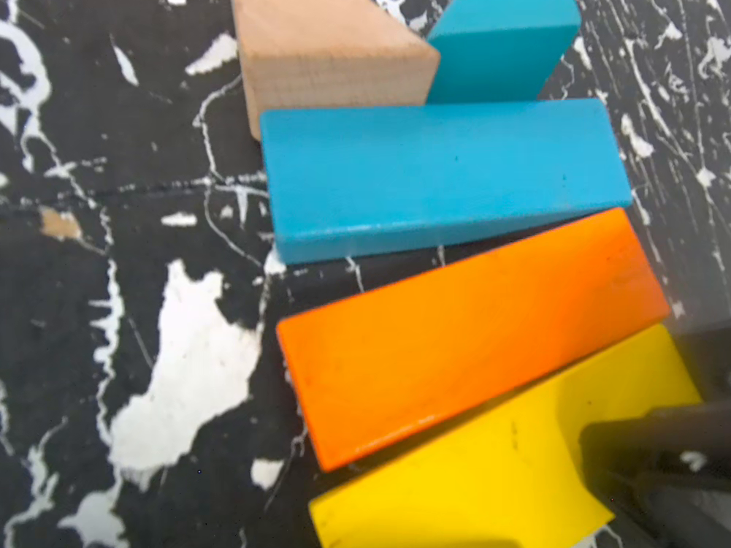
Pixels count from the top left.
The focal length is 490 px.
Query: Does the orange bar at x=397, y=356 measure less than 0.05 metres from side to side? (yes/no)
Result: yes
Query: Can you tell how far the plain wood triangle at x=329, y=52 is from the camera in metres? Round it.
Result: 0.10 metres
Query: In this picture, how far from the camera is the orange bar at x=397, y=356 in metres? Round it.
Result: 0.09 metres
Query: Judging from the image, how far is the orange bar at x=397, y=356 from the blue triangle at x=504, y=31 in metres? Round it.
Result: 0.07 metres
